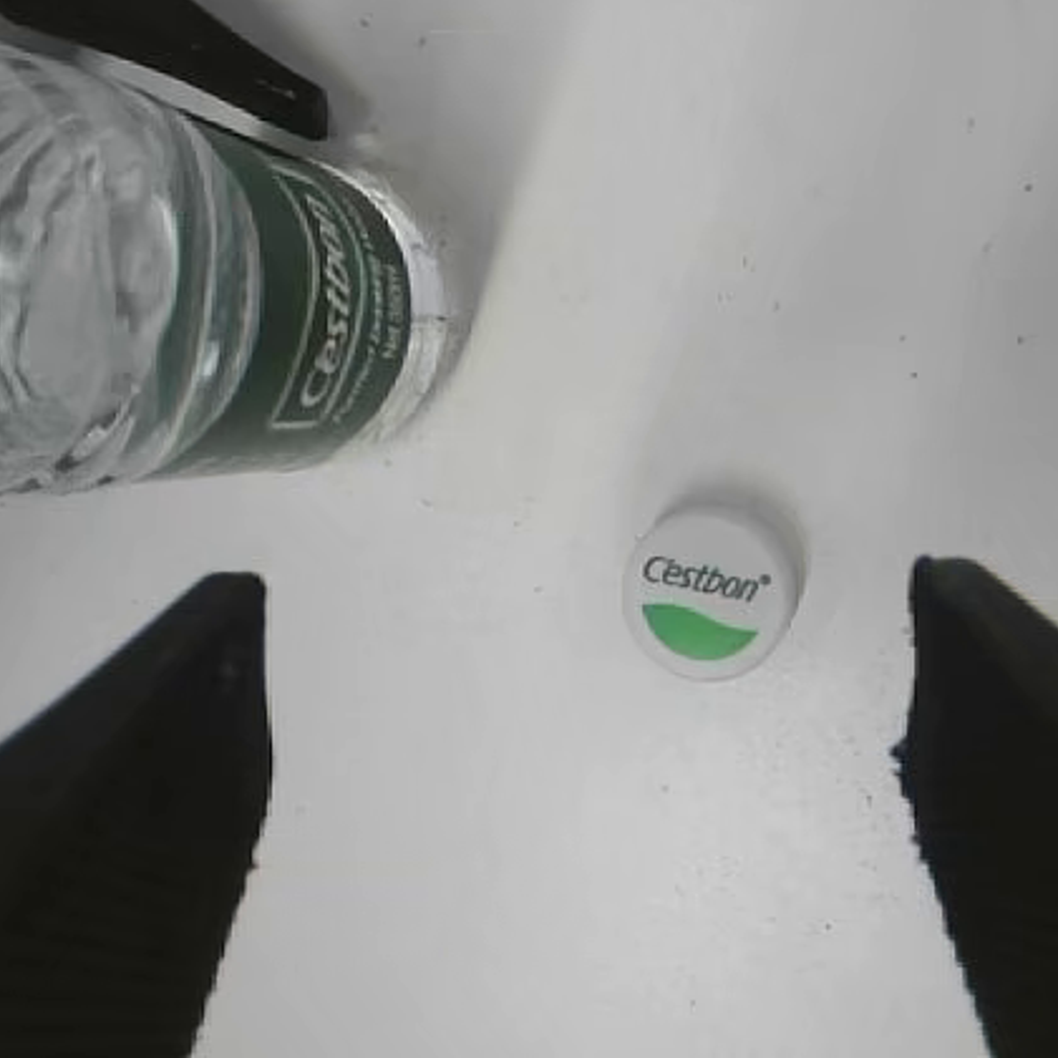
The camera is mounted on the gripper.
- I'm about to grab the cap. How wide is it (centimeters)?
- 3.1 cm, roughly.
